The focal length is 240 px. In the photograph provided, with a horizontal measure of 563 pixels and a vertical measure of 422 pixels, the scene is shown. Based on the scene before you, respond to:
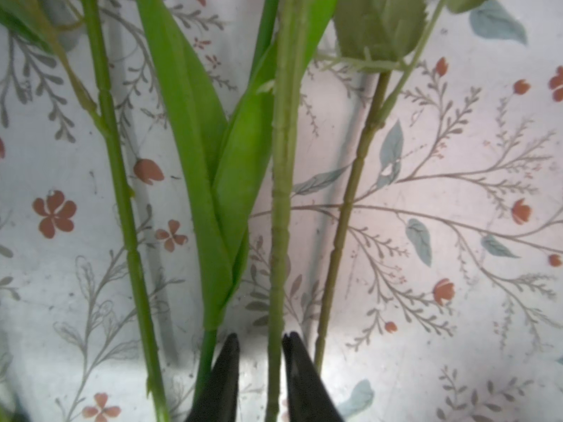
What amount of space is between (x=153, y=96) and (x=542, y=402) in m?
0.23

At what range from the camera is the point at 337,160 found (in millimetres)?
106

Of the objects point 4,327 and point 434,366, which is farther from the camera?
point 434,366

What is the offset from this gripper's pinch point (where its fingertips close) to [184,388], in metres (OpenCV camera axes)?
(-0.033, 0.021, 0.006)

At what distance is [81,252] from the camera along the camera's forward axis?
8.9 cm

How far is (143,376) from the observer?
9.6 centimetres

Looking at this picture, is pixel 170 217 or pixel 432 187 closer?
pixel 170 217

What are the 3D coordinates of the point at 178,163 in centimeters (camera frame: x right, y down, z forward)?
(-4.2, -1.8, 9.4)

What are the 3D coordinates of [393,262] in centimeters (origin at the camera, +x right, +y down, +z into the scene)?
(5.2, 2.2, 11.5)

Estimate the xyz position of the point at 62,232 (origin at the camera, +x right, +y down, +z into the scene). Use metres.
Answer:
(-0.087, 0.008, 0.087)

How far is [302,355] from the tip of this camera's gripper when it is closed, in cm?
2.2

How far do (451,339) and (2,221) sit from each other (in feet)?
0.66

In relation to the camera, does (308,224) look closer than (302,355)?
No

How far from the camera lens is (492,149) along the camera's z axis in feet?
0.40

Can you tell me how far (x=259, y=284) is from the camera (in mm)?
103

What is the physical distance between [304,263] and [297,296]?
1.4cm

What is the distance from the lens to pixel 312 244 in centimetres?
10.7

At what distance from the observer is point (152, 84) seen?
90 millimetres

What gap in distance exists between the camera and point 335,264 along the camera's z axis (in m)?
0.11

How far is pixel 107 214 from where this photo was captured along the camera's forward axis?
90 mm

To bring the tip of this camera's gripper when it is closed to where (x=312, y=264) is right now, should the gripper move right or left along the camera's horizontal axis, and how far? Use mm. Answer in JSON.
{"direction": "right", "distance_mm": 22}

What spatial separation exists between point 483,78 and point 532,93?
1.06 inches

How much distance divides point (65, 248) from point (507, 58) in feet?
0.69

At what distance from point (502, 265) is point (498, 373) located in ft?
0.17

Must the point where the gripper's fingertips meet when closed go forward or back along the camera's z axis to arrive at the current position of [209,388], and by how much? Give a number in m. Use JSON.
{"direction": "back", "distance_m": 0.029}
